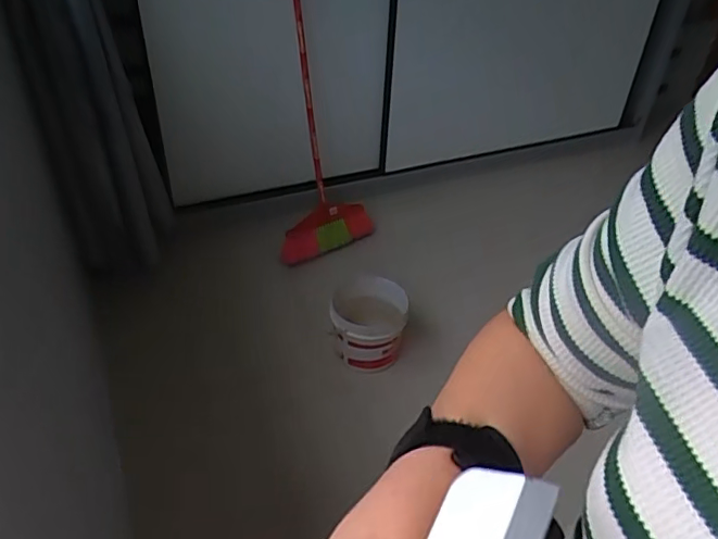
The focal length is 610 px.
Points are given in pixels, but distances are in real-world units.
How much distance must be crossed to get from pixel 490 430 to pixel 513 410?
0.079 ft

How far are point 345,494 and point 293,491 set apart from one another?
240 mm

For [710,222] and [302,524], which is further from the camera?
[302,524]

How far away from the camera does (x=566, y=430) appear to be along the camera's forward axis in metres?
0.343

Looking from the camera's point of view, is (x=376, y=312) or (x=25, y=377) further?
(x=25, y=377)

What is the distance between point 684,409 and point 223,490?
2431 mm

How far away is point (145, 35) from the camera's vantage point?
198.5 centimetres

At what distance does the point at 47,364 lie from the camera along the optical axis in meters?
2.084

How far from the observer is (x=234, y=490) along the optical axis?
7.944 ft

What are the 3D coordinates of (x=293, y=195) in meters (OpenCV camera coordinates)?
(-0.262, -0.299, 2.432)

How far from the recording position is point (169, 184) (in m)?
2.140

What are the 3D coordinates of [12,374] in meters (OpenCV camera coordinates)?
(-1.168, 0.353, 2.042)

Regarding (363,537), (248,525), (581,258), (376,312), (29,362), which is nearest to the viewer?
(363,537)

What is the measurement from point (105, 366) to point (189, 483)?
1.803ft

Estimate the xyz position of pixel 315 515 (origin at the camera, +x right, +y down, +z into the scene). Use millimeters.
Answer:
(-185, 1046, 2576)

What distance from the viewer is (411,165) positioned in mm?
2672

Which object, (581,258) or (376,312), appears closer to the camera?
(581,258)

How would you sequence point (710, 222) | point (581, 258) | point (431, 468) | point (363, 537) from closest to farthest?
point (710, 222) → point (363, 537) → point (431, 468) → point (581, 258)

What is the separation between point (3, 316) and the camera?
1.984m

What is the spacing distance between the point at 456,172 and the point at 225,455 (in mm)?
1513

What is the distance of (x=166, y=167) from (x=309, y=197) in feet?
1.964

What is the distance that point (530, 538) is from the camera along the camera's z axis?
0.178 metres

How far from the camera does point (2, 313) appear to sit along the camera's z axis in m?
1.977
